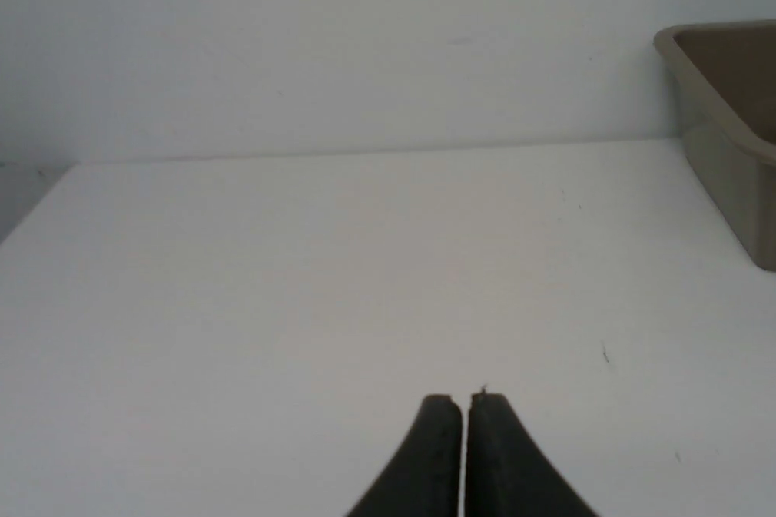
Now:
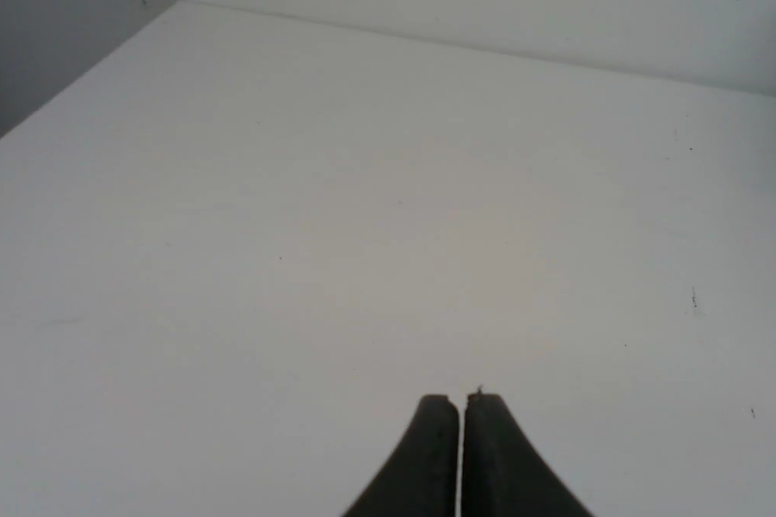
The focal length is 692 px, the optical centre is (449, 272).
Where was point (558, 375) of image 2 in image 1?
hidden
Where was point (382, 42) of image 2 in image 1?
[272, 164]
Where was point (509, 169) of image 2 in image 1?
[410, 262]
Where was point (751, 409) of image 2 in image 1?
[672, 449]
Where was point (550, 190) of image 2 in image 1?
[452, 274]
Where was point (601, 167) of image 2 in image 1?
[497, 241]
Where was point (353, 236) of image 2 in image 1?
[266, 363]
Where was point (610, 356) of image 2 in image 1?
[531, 427]
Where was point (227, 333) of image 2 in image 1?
[147, 495]
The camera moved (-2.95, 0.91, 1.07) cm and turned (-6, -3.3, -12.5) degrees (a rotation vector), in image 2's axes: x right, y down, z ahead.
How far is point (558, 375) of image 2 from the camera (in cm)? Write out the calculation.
Match in image 1: hidden, so can't triangulate
Estimated depth ~ 30.8 cm
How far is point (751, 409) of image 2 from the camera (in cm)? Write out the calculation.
Match in image 1: (672, 449)
Lens distortion: small
Corrected for the turn = (672, 449) rotated by (6, 3.3, 12.5) degrees = (675, 424)
Parallax in x = 675 - 751 = -76 px
Pixels from centre = 675 - 449 = 226 px
Depth = (focal length * move right - pixels from centre * move ahead) / parallax = (692 * (-2.95) - 226 * 1.07) / (-76) = (-2041.4 - 241.82) / (-76) = -2283.22 / (-76) = 30.0 cm
